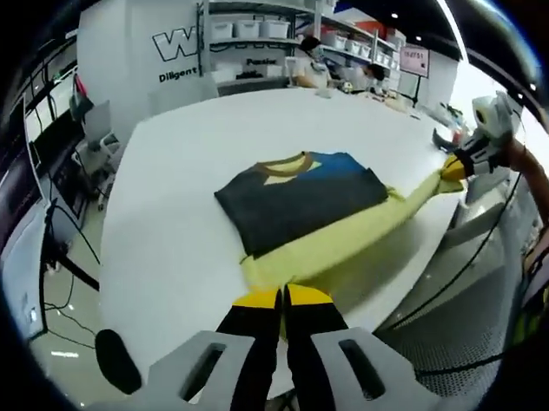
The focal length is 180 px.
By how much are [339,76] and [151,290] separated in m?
3.29

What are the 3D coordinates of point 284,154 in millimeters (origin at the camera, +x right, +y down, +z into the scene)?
(24, -123, 436)

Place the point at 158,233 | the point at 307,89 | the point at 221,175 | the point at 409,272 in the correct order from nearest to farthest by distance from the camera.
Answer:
the point at 409,272 < the point at 158,233 < the point at 221,175 < the point at 307,89

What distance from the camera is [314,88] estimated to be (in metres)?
1.18

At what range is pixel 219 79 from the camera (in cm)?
167.8

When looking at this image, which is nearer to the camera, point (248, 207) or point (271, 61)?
point (248, 207)

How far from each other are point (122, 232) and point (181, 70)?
259.6cm

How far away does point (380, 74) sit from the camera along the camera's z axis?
61.55 inches

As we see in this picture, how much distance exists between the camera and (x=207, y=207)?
313 mm

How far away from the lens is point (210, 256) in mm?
247

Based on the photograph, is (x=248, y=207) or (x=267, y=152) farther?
(x=267, y=152)

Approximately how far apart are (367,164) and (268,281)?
14.82 inches

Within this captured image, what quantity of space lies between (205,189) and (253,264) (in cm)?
18.9

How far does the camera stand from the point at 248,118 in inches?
24.75

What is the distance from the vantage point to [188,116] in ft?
2.28

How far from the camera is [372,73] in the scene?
1.61m

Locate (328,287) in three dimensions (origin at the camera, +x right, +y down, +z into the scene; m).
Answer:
(0.070, 0.106, 0.214)

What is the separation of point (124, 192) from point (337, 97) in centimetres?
122.4

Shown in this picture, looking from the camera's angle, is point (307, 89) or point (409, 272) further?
point (307, 89)

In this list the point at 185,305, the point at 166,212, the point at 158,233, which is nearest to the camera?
the point at 185,305

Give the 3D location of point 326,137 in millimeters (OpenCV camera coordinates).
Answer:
(156, -207, 518)

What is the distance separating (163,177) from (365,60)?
3.94m

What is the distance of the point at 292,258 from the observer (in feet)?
0.79
